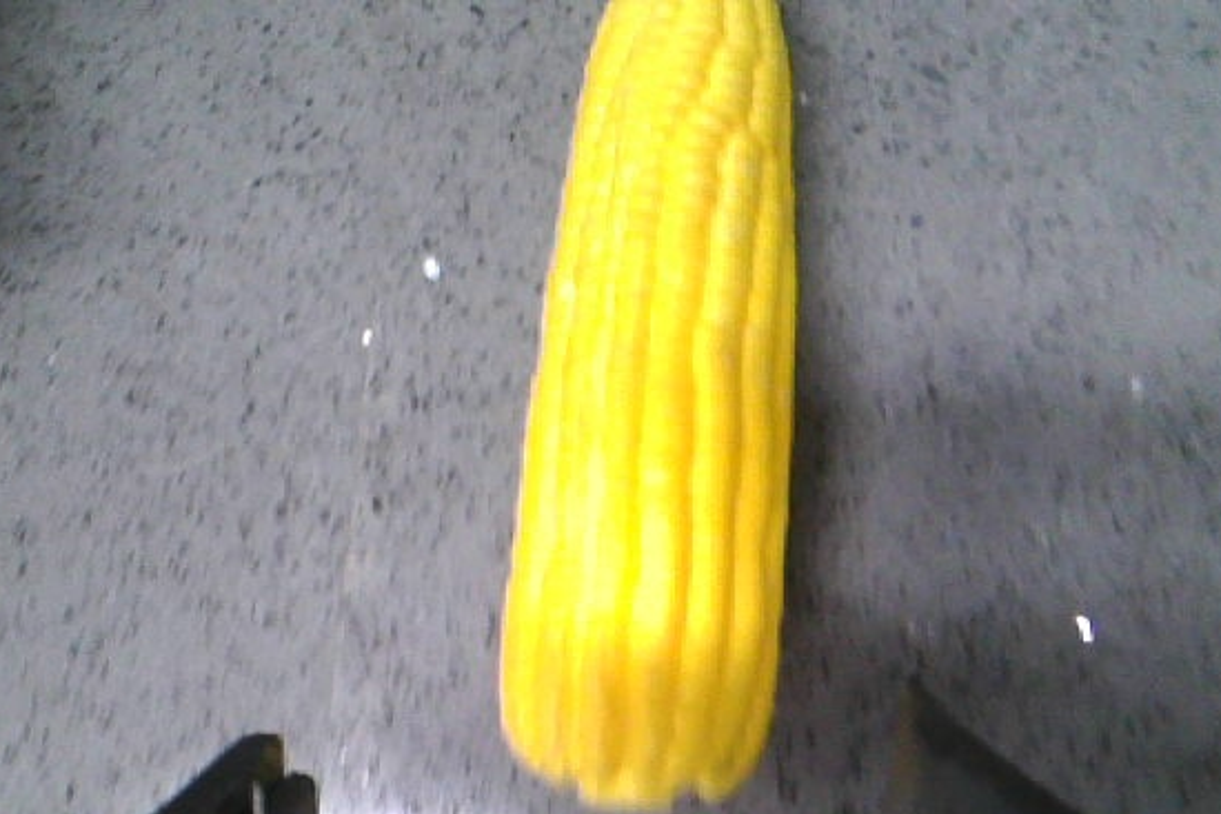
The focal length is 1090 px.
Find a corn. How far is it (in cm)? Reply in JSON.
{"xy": [640, 626], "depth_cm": 18.7}
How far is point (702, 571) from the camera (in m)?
0.190
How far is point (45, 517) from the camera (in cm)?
25.6
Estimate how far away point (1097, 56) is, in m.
0.239
